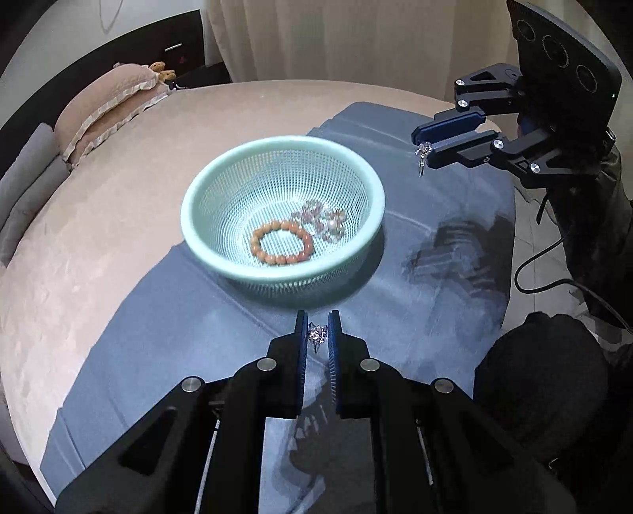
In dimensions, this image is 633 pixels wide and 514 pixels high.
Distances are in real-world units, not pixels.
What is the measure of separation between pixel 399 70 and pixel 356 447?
4.189 ft

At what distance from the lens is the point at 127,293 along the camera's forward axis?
0.802 ft

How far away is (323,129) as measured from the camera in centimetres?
41.3

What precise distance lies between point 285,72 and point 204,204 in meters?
1.36

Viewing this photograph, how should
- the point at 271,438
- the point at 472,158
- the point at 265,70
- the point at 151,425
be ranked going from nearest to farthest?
the point at 151,425
the point at 472,158
the point at 271,438
the point at 265,70

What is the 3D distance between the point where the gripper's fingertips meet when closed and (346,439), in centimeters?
12.0

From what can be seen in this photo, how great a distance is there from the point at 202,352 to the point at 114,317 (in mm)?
150

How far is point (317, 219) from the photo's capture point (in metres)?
0.29

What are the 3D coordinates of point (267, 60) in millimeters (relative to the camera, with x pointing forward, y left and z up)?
(1099, 296, 1197)

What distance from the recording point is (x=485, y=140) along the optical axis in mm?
106

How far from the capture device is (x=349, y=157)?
0.26 meters

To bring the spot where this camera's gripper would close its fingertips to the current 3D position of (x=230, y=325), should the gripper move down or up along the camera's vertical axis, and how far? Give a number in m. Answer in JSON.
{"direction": "down", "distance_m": 0.031}

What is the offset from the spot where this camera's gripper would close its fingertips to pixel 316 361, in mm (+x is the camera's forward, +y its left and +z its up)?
(68, -1, -56)

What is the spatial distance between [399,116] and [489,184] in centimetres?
25.1

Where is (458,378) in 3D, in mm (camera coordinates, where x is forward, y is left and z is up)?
(178, -133, -113)

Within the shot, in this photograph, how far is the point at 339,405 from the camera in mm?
61

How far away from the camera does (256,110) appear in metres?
0.53

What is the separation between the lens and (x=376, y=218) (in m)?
0.20

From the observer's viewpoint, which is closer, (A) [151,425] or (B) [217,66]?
(A) [151,425]

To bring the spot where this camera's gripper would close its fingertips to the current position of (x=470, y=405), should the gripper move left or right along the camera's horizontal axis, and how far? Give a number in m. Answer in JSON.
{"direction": "right", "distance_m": 0.043}

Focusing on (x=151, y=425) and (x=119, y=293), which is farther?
(x=119, y=293)

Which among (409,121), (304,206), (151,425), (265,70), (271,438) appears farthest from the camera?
(265,70)

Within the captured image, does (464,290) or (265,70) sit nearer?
(464,290)

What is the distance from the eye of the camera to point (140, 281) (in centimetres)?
25.3

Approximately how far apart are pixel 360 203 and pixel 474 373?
0.21 metres

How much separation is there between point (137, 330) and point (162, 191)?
0.26m

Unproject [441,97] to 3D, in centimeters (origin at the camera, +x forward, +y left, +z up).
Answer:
(83.1, -57.6, 73.5)
